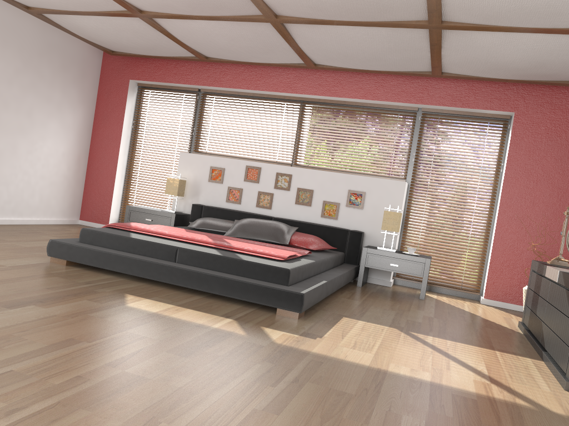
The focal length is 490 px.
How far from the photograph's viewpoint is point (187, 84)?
21.4 feet

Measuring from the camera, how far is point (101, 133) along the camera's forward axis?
22.7ft

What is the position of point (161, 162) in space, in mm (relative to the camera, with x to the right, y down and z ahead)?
(-1711, -702, 6881)

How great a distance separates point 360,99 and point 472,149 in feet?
4.59

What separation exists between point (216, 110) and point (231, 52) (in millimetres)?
1256

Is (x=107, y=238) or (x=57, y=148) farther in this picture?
(x=57, y=148)

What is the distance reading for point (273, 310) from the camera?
11.5ft

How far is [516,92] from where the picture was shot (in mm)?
5297

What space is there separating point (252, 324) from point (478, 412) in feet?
4.58

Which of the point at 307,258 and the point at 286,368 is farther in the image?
the point at 307,258

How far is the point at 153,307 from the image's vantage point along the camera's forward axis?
3105 mm

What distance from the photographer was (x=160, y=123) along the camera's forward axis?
22.4ft

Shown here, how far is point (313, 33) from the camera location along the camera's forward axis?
4.55 m

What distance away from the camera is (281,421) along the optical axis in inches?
70.7

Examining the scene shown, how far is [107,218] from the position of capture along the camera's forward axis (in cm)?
685

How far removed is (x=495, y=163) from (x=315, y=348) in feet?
12.5

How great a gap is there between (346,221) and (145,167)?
298 cm

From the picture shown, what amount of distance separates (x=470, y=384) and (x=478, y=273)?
3.23 meters

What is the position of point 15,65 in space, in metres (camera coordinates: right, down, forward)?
(-3.07, -1.69, 5.61)

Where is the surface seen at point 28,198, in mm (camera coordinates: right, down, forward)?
(-3163, -175, 6079)

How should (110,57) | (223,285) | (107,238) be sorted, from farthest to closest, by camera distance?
(110,57), (107,238), (223,285)

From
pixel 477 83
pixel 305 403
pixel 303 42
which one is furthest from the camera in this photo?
pixel 477 83

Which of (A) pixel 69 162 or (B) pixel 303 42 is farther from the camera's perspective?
(A) pixel 69 162
